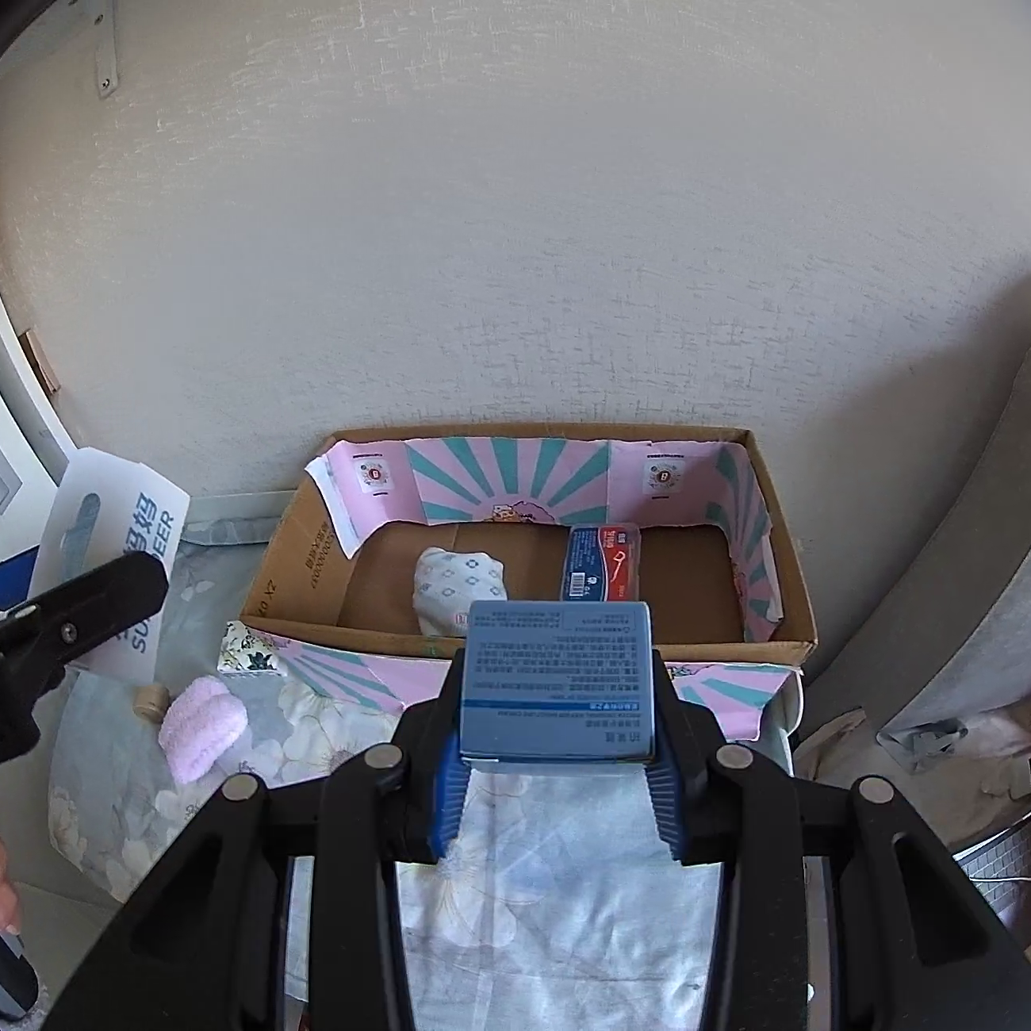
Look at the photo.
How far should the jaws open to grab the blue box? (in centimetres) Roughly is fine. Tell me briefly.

Probably around 4cm.

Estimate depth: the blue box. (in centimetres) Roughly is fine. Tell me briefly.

Roughly 10cm from the viewpoint.

